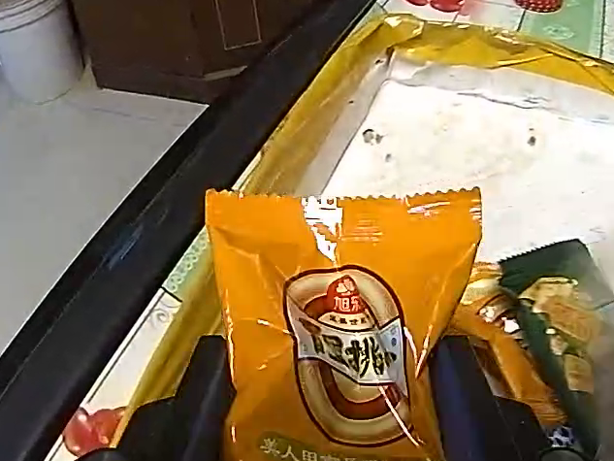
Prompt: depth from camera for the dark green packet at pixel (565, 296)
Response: approx. 19.4 cm

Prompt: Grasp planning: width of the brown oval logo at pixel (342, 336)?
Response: approx. 2.3 cm

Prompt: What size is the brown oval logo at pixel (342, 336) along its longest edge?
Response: approx. 3.6 cm

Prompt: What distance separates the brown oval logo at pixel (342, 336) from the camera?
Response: approx. 11.4 cm

